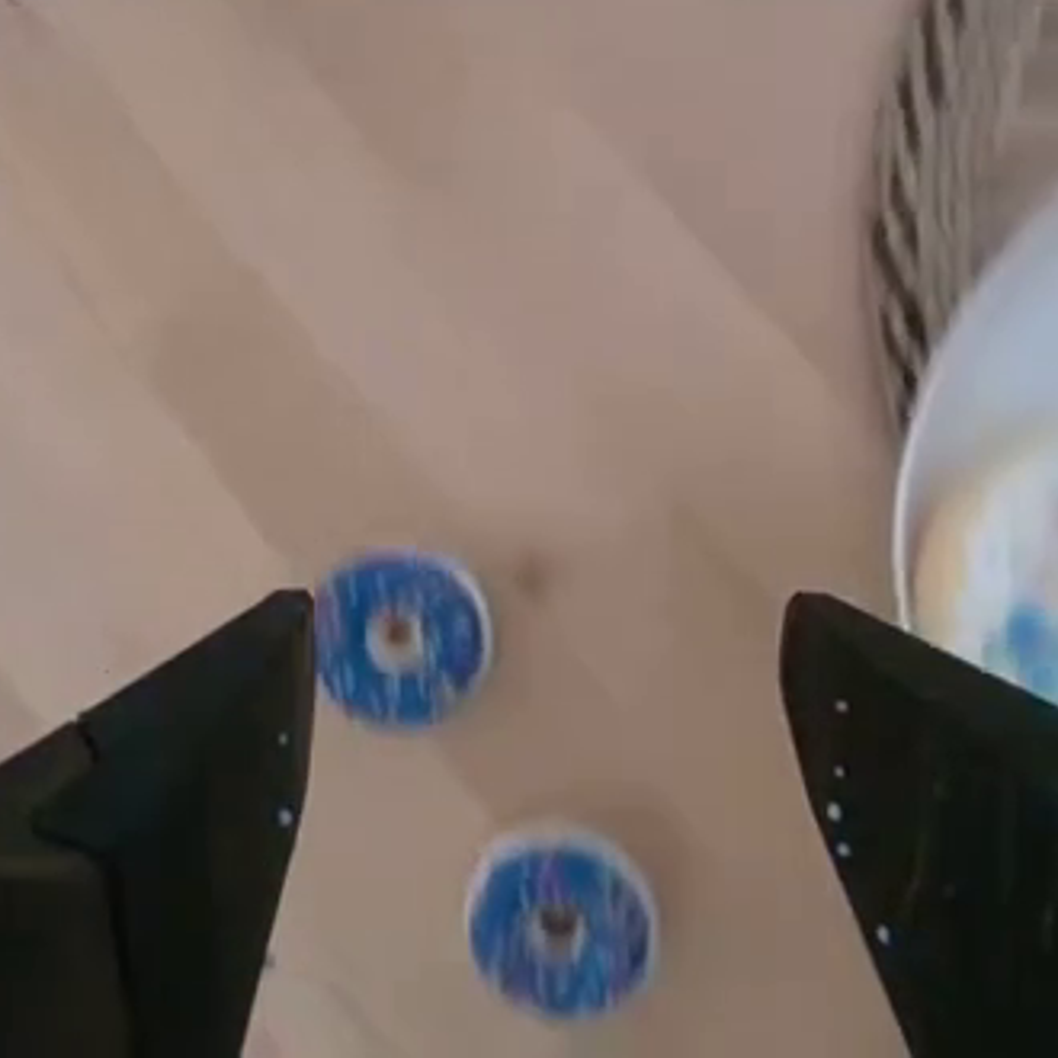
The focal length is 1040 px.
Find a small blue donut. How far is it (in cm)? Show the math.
Position in the image: (399, 623)
Edge pixels: (403, 553), (403, 726)
Span in the image = 726 - 553 = 173 px
Actual span ≈ 4.4 cm
Distance = focal length * actual span / span in the image = 1040 * 4.4 / 173 = 26.5 cm
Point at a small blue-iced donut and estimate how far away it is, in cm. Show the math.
Position in the image: (565, 918)
Edge pixels: (473, 944), (651, 900)
Span in the image = sqrt((651 - 473)^2 + (944 - 900)^2) = 183 px
Actual span ≈ 4.6 cm
Distance = focal length * actual span / span in the image = 1040 * 4.6 / 183 = 26.1 cm
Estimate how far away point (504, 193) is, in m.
0.278
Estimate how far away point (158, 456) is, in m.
0.303
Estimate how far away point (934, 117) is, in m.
0.248
